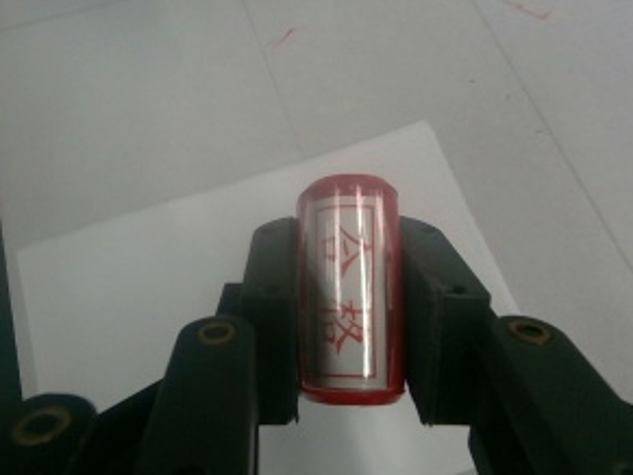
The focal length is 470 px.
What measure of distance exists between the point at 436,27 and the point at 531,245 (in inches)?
3.82

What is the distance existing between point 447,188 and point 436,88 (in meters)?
0.044

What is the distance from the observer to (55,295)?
0.150 meters

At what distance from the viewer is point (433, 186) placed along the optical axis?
0.549 feet

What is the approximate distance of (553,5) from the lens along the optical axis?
199 mm

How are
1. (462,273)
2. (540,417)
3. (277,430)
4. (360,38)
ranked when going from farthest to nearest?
(360,38), (277,430), (462,273), (540,417)

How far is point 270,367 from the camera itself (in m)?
0.077

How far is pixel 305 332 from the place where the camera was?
3.48 inches

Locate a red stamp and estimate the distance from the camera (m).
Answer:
(346,286), 0.088 m

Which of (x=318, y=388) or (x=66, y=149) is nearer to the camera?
(x=318, y=388)

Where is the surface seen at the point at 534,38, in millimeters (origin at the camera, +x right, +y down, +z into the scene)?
(89, -81, 193)

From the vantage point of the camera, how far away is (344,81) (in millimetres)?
183

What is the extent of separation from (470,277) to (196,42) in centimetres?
15.5

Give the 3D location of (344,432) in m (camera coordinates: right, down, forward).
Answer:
(0.008, 0.057, 0.139)

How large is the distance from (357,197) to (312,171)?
0.078 metres

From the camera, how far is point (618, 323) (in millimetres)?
155

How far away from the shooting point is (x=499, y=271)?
0.520 ft

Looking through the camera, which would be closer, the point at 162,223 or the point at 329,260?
the point at 329,260
